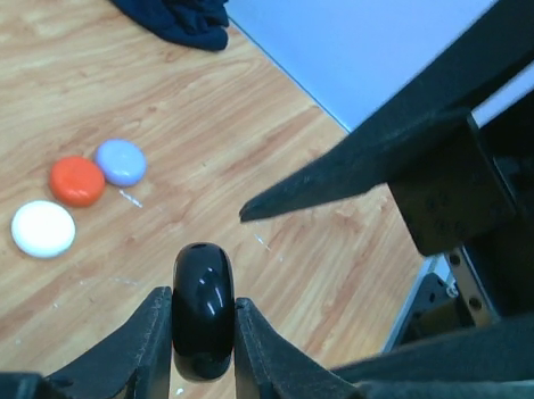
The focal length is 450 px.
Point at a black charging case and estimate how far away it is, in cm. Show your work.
Position in the image: (204, 329)
Edge pixels: (203, 243), (203, 381)
Apparent size = 381 - 243 = 138 px
True size: about 4.5 cm
Distance = focal length * true size / apparent size = 450 * 4.5 / 138 = 14.7 cm
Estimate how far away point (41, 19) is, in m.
0.501
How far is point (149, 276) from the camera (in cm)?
39.8
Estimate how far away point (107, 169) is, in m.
0.416
